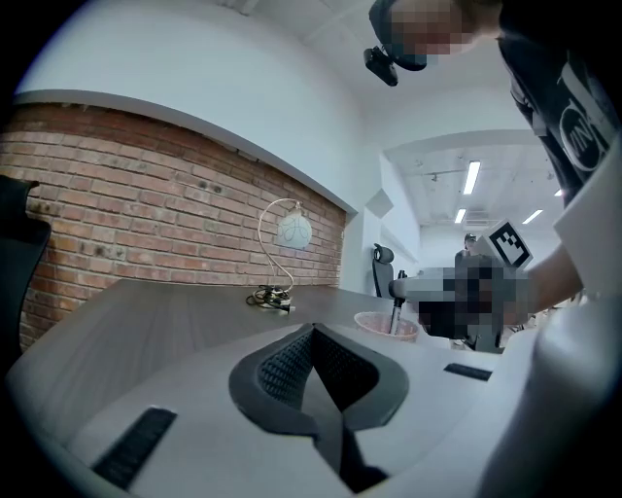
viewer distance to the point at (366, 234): 1259 mm
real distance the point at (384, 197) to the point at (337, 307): 1145 mm
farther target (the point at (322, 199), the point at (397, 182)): the point at (397, 182)
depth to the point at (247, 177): 698 mm
